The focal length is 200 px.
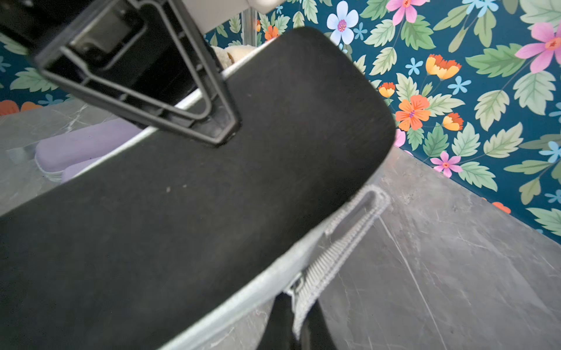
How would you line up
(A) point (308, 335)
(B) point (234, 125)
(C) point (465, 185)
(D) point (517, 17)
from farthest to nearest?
(C) point (465, 185)
(D) point (517, 17)
(B) point (234, 125)
(A) point (308, 335)

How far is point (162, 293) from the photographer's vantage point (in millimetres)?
68

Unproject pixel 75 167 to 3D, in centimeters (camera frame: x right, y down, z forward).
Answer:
(-31.9, -0.4, 29.1)

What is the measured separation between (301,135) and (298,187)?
2.1 cm

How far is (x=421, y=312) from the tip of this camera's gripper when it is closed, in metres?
0.272

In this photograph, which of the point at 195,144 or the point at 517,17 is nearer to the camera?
the point at 195,144

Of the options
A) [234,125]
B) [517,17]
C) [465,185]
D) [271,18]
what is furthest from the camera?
[271,18]

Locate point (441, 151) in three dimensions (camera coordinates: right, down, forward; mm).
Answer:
(339, -40, 439)

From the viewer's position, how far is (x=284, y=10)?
58.9 cm

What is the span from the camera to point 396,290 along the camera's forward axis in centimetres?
27.6

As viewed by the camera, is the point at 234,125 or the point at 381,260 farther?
the point at 381,260

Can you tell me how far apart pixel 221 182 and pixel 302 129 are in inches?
1.55

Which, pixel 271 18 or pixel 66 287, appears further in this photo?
pixel 271 18

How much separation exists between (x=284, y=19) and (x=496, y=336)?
77.2 cm

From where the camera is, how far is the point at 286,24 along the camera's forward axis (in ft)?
1.968

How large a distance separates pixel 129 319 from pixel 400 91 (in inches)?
21.10

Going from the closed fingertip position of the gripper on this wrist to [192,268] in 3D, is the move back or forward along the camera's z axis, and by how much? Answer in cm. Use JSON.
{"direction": "back", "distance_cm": 2.6}

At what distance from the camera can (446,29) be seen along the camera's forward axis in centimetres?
35.7

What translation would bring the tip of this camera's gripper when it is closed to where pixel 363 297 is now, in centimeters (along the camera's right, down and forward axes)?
(9.9, 10.9, 16.8)

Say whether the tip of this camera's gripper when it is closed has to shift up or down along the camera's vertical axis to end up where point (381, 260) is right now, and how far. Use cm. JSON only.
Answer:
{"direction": "down", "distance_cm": 7.7}

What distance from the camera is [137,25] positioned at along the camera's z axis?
0.094 m

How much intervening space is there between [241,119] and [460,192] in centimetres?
51.5

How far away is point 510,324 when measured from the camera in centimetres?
26.5

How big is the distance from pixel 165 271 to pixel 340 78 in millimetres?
101

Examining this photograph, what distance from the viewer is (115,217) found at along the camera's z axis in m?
0.080

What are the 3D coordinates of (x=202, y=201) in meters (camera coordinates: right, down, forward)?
(-0.034, 0.012, 0.078)

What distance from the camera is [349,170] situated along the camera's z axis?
77 mm
